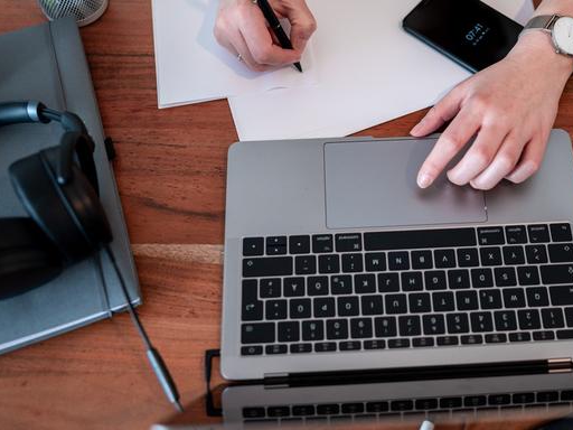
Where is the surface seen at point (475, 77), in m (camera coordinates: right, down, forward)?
(0.20, -0.15, 0.69)

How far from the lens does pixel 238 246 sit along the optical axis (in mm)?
654

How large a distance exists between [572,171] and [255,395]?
386 mm

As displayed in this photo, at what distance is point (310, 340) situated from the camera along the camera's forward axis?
60cm

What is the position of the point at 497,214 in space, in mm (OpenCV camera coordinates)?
(210, -1, 643)

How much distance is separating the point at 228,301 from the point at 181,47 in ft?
1.04

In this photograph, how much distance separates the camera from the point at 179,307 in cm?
65

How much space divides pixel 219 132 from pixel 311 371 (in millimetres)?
277

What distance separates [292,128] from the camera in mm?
713

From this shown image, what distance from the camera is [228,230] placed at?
66cm

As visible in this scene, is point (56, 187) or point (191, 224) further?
point (191, 224)

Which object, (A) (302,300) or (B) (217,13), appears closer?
(A) (302,300)

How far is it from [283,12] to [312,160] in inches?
7.0

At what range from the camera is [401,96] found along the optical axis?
719 millimetres

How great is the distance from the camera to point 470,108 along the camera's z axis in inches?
26.0

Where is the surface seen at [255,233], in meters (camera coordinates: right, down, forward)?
(-0.03, 0.02, 0.66)

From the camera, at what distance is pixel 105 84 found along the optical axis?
76 centimetres

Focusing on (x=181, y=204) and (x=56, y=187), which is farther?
(x=181, y=204)

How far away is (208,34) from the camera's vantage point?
2.58ft

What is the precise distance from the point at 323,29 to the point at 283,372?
1.31ft

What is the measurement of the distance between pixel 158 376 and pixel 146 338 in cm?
4
